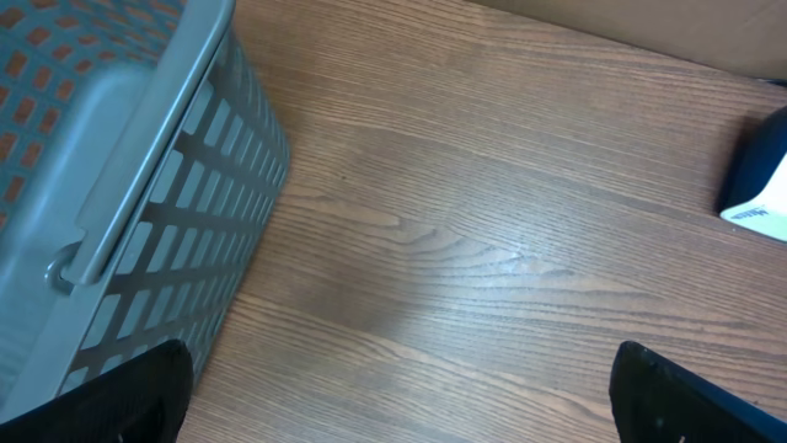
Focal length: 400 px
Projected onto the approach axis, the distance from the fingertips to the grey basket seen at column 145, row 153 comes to 7.7 cm.
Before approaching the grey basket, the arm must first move 9.5 cm to the left and 2.9 cm up.
